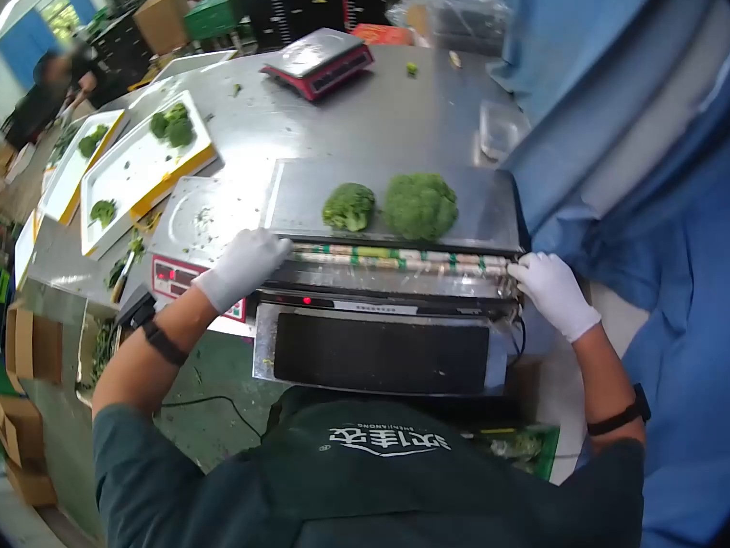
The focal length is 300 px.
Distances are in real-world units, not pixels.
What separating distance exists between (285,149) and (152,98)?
3.167 feet

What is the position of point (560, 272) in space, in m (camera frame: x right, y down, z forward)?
(0.299, 0.002, 0.380)

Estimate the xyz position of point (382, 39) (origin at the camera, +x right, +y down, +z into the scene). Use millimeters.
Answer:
(94, -1160, 1126)

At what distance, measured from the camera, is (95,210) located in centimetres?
65.0

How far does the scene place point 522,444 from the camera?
0.691 meters

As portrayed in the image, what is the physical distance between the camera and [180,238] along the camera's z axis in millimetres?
585

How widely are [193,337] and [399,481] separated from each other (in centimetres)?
30.4

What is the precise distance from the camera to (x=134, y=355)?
0.255 meters

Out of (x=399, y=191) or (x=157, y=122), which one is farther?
(x=157, y=122)

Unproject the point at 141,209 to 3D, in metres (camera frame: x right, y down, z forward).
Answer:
(-0.697, -0.192, 0.711)

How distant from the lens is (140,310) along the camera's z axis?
1.009 ft

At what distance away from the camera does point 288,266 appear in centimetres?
51.8

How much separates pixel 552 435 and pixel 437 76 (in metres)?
1.332

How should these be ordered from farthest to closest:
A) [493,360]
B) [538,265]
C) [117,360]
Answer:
1. [493,360]
2. [538,265]
3. [117,360]

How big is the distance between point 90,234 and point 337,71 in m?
1.009

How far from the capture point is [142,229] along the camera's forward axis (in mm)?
725

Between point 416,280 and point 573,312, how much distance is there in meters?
0.262

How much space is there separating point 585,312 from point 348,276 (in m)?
0.390

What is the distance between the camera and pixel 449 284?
477 millimetres

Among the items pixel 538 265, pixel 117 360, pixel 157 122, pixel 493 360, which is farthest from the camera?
pixel 157 122

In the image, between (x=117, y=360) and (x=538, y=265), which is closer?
(x=117, y=360)

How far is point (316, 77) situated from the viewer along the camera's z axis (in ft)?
2.489
